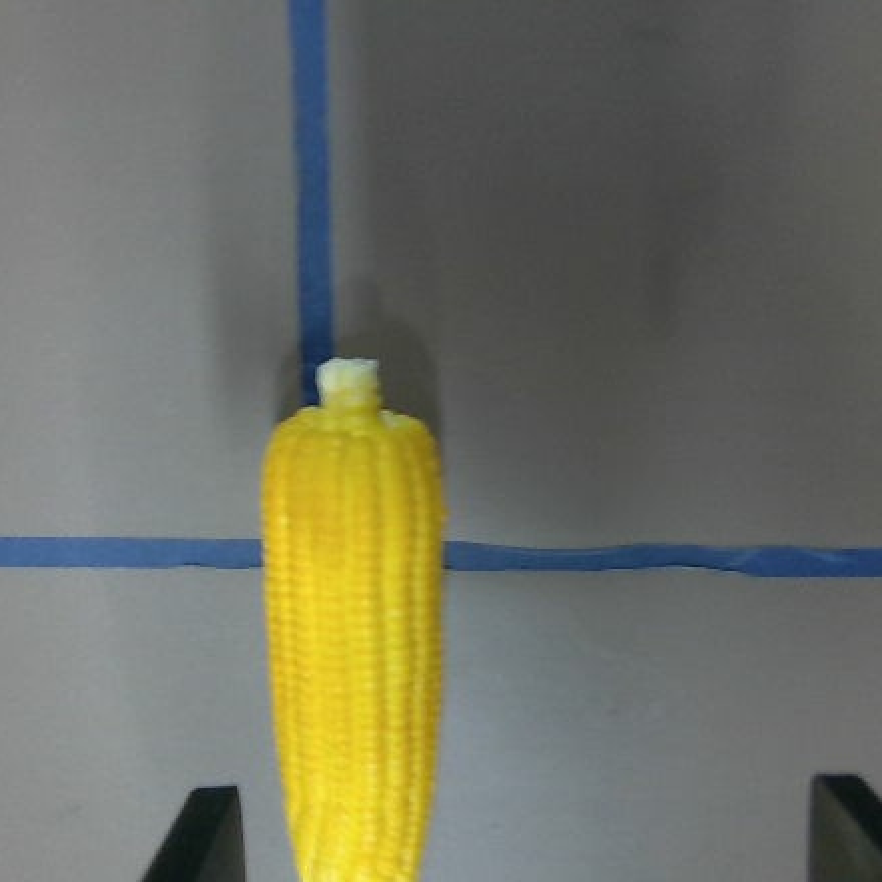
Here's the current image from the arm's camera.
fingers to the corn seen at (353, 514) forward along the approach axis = 8.5 centimetres.
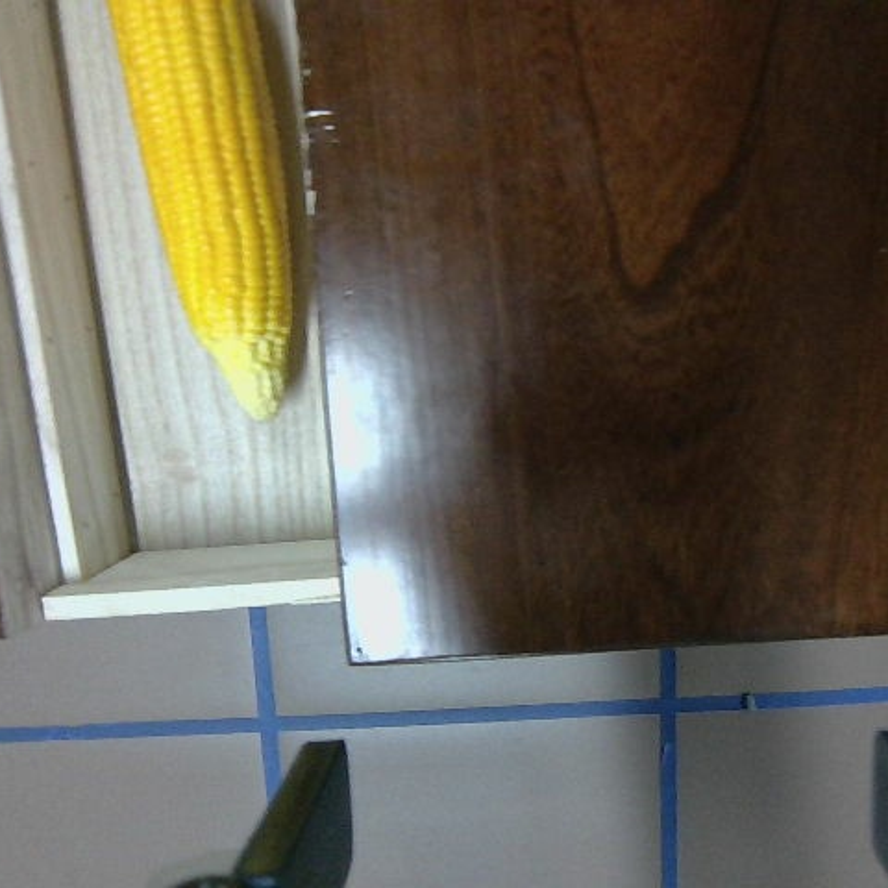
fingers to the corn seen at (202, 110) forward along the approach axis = 15.8 centimetres.
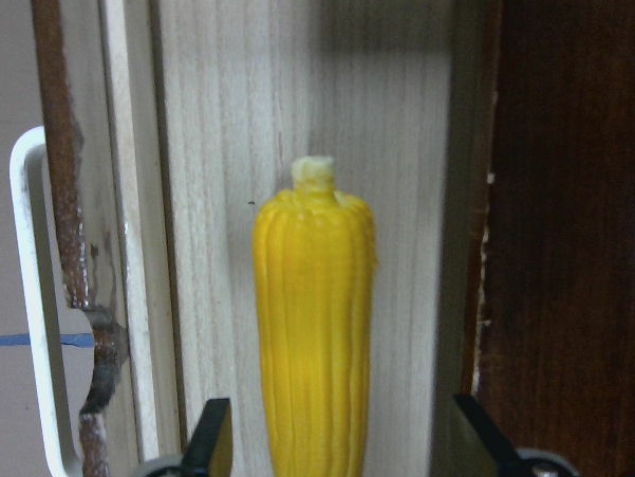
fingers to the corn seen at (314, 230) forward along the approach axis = 4.1 centimetres.
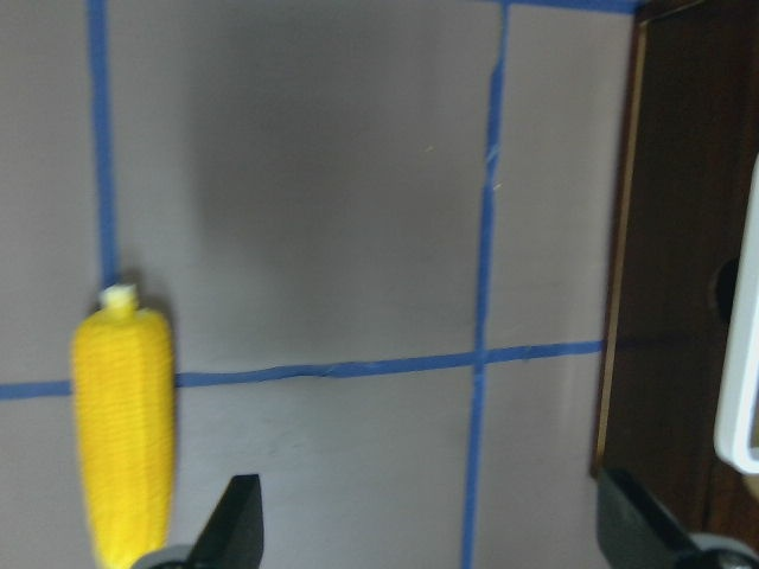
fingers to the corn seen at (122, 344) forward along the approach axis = 13.4 centimetres.
